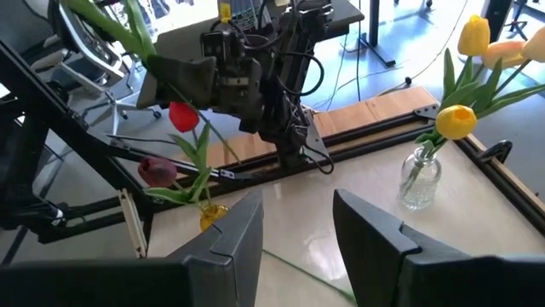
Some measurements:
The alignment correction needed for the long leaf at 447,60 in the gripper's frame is 0.23 m to the right and 0.04 m up.
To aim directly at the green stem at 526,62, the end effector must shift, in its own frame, up.
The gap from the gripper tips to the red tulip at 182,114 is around 0.32 m.
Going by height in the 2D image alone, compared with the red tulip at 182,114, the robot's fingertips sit lower.
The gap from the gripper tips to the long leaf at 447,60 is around 0.39 m.
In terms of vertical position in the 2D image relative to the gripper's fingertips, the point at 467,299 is further down.
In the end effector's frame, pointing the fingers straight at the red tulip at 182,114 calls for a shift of 0.14 m to the left and 0.03 m down.
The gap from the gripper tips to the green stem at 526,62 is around 0.36 m.
